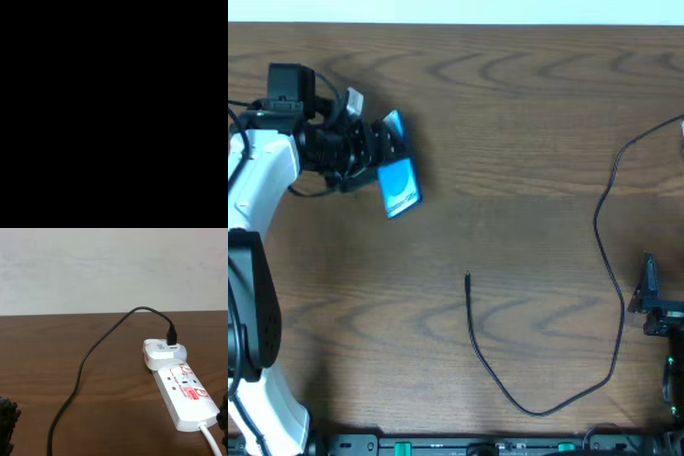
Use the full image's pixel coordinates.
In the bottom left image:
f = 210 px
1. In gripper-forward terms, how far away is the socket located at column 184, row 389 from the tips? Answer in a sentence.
The gripper's remaining advance to be level with the socket located at column 184, row 389 is 18 cm.
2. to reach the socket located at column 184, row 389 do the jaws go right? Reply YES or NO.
YES
